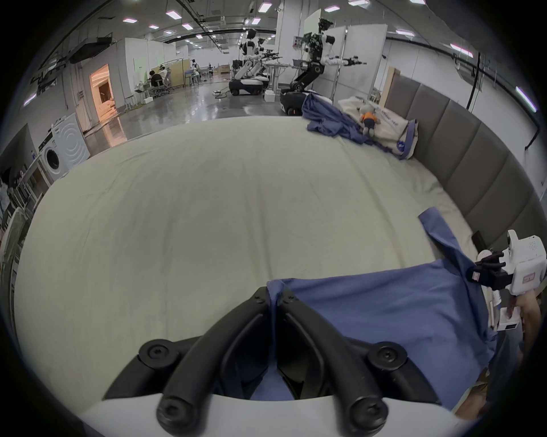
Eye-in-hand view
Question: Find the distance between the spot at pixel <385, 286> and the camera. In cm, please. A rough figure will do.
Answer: ~17 cm

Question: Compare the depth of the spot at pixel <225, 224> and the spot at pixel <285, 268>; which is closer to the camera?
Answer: The spot at pixel <285, 268>

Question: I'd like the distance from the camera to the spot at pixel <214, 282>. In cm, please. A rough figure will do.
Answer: ~18 cm

